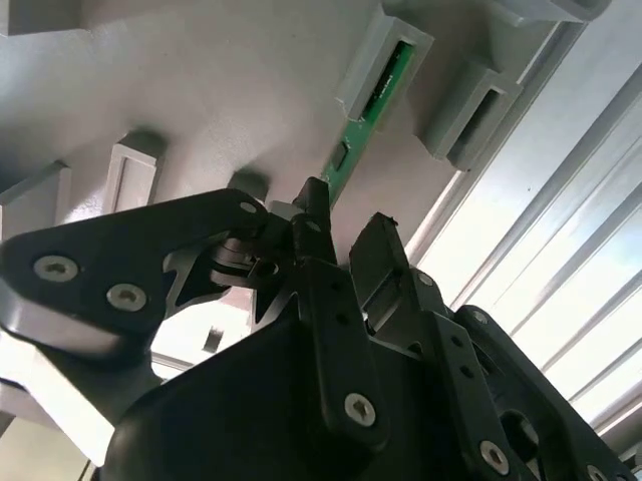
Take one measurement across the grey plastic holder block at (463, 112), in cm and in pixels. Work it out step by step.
Real size: about 2.3 cm
Opposite edges: (444, 100), (494, 132)
Size in pixels = sqrt((494 - 444)^2 + (132 - 100)^2) = 59 px
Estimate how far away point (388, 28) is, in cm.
12.9
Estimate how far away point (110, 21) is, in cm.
14.6
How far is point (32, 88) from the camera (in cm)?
15.9
